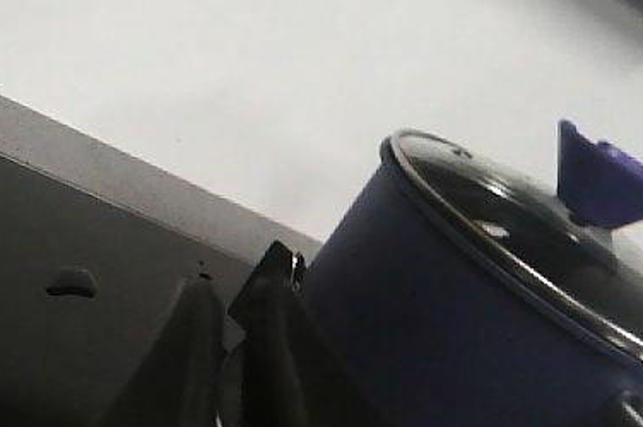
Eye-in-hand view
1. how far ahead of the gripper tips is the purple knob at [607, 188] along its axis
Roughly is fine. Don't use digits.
twenty centimetres
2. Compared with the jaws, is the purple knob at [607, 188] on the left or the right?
right
